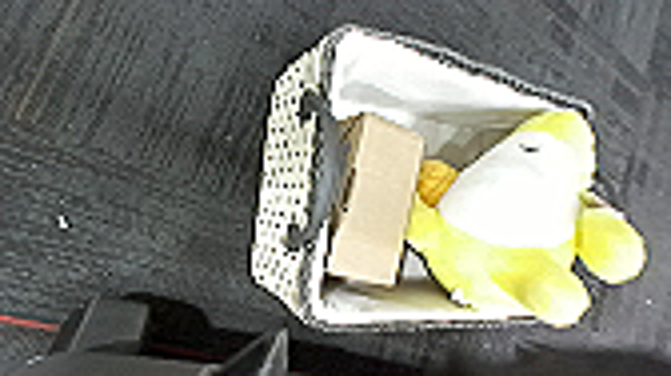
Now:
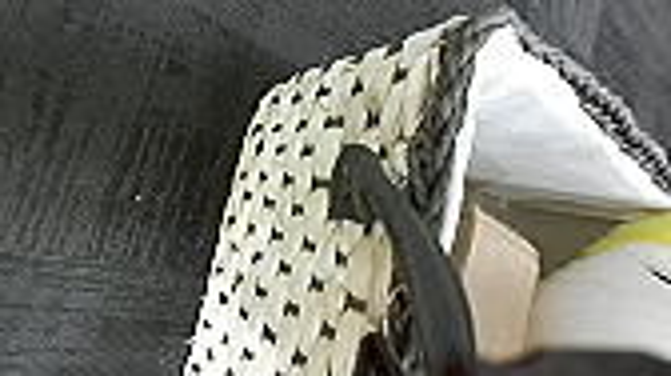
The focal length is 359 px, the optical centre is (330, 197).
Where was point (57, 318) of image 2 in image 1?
[159, 225]
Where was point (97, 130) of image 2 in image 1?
[204, 81]
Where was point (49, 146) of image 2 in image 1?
[169, 88]
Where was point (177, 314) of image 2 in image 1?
[248, 243]
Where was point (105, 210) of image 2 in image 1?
[203, 144]
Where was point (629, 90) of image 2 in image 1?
out of view
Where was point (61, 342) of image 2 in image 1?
[159, 245]
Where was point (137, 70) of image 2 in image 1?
[238, 37]
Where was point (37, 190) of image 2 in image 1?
[158, 120]
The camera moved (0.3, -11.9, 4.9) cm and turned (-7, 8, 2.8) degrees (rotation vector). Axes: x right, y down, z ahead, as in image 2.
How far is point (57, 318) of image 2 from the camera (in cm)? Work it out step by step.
Match in image 1: (159, 225)
Lens distortion: small
Corrected for the turn = (159, 225) rotated by (7, -8, -2.8) degrees = (94, 192)
Shift in y = 192 − 318 = -126 px
Pixels from centre = 192 − 197 = -5 px
Depth = (focal length × move down − pixels from centre × move ahead) ÷ shift = (359 × (-11.9) − (-5) × 4.9) ÷ (-126) = (-4272.1 − (-24.5)) ÷ (-126) = -4247.6 ÷ (-126) = 33.7 cm
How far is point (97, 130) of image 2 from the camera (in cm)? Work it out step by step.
Match in image 1: (204, 81)
Lens distortion: small
Corrected for the turn = (204, 81) rotated by (7, -8, -2.8) degrees = (129, 29)
Shift in y = 29 − 130 = -101 px
Pixels from centre = 29 − 197 = -168 px
Depth = (focal length × move down − pixels from centre × move ahead) ÷ shift = (359 × (-11.9) − (-168) × 4.9) ÷ (-101) = (-4272.1 − (-823.2)) ÷ (-101) = -3448.9 ÷ (-101) = 34.1 cm
